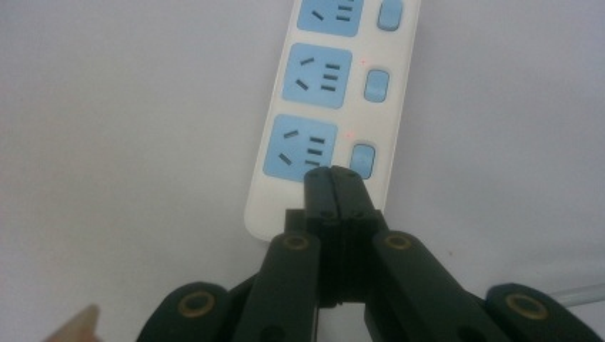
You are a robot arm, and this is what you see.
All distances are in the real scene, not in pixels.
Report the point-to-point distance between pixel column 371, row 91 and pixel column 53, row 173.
21.0 centimetres
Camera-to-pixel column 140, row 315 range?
18.5 centimetres
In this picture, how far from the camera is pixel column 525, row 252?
17.4 centimetres
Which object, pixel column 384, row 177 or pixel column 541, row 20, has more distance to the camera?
pixel column 541, row 20
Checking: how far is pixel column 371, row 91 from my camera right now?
16.5 centimetres
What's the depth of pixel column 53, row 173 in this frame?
20.4 centimetres
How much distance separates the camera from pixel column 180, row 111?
20.3 centimetres
